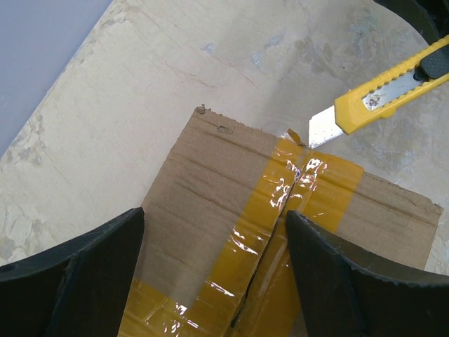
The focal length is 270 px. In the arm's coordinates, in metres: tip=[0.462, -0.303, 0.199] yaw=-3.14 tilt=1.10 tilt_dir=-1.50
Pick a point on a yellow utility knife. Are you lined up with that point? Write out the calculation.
Yellow utility knife: pixel (376, 100)
Spot straight below the gripper: (215, 216)
Gap right in the picture ≈ 0.094 m
Gap up in the picture ≈ 0.066 m
Picture right, in the arm's axes = (cos(yaw), sin(yaw)) = (cos(-3.14), sin(-3.14)) = (-1.000, -0.002)
Picture up, in the arm's axes = (-sin(yaw), cos(yaw)) = (0.002, -1.000)
Move = gap right * picture right + gap up * picture up = 0.094 * (-1.000, -0.002) + 0.066 * (0.002, -1.000) = (-0.094, -0.066) m
Target = tip + move = (0.462, -0.303) + (-0.094, -0.066) = (0.368, -0.369) m
Length of the move = sqrt((-0.094)^2 + (-0.066)^2) = 0.115 m
Lined up (within 0.02 m)? 0.115 >= 0.02, so no
